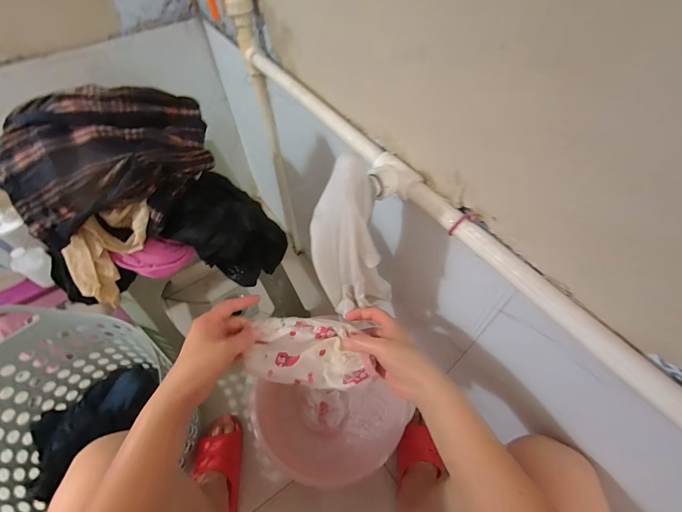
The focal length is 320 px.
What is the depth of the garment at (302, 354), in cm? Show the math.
Opposite edges: (243, 356), (375, 365)
True size ≈ 17.7 cm
Size in the image = √((375 - 243)² + (365 - 356)²) = 132 px
Distance = focal length × true size / size in the image = 320 × 17.7 / 132 = 42.9 cm
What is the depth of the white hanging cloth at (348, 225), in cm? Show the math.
Opposite edges: (339, 155), (363, 307)
True size ≈ 19.4 cm
Size in the image = √((363 - 339)² + (307 - 155)²) = 154 px
Distance = focal length × true size / size in the image = 320 × 19.4 / 154 = 40.3 cm
